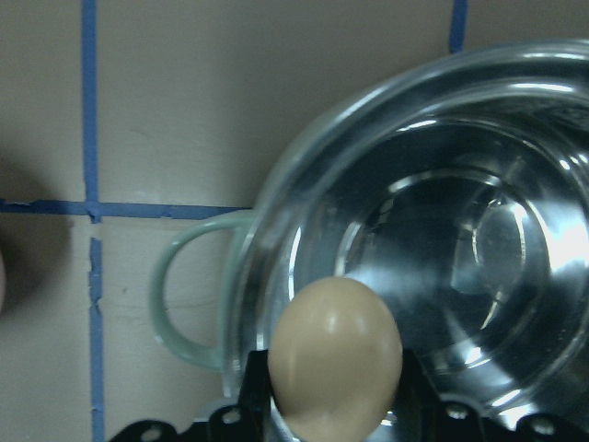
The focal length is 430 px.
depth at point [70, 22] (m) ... 0.28
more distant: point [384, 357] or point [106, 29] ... point [106, 29]
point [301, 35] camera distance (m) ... 0.28
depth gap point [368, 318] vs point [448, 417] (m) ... 0.03
